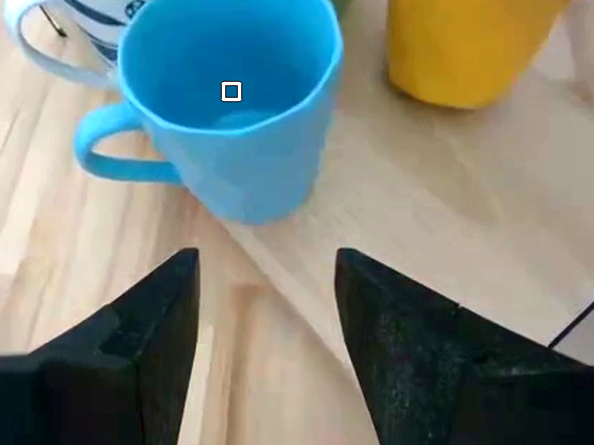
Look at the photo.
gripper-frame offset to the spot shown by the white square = Left by 1.2 centimetres, up by 2.3 centimetres and forward by 15.0 centimetres
